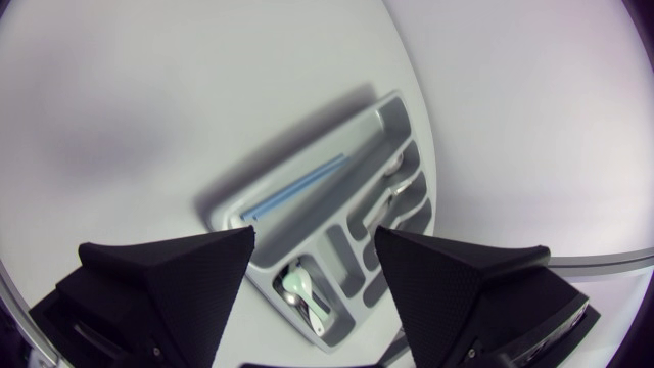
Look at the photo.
The pale green spoon at pixel <301, 289> lies at a distance from the thin blue stick at pixel <297, 191> of about 13 centimetres.
When the pale green spoon at pixel <301, 289> and the surface at <411, 106> are compared by distance to the camera, the closer is the pale green spoon at pixel <301, 289>.
Relative to the camera, the thin blue stick at pixel <297, 191> sits at a depth of 28 centimetres.
In this image, the depth of the surface at <209, 243> is roughly 7 centimetres.
The camera sees the surface at <293, 17> at a depth of 29 centimetres.
The estimated depth of the surface at <415, 24> from the camera is 51 centimetres.
